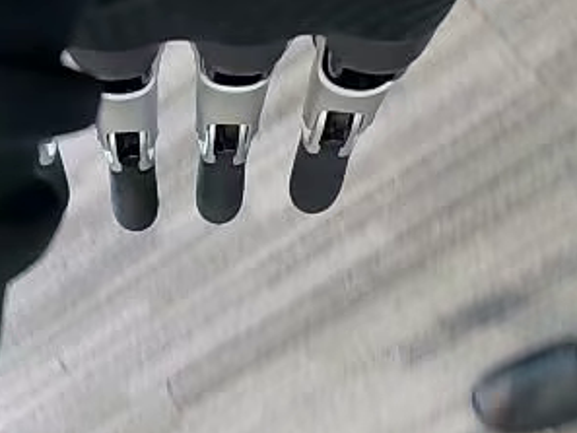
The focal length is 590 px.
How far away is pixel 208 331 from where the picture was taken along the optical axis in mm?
596

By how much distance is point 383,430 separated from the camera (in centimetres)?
55.7

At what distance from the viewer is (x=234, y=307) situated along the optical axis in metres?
0.597

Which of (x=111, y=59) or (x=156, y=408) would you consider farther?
(x=156, y=408)

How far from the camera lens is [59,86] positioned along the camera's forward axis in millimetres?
52

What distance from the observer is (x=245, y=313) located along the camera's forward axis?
0.594 m

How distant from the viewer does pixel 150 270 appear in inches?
24.32

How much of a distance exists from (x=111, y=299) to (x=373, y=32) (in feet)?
1.863

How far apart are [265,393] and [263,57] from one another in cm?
49.0

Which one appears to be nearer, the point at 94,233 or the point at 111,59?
the point at 111,59

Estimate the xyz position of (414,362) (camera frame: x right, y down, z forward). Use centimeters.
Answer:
(11.4, 13.6, 56.5)

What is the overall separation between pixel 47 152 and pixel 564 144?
58.7 centimetres

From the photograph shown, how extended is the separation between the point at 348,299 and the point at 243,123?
0.435m

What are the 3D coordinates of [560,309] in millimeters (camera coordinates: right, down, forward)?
(229, 83, 556)

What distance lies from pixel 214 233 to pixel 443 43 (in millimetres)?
287

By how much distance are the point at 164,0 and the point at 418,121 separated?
0.553 m

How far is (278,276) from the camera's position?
59.6cm

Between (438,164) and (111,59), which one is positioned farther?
(438,164)

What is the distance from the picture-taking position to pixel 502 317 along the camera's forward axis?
56.2 centimetres

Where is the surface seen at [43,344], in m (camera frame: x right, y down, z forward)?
(-0.275, 0.146, 0.620)

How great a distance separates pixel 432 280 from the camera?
57.7 cm
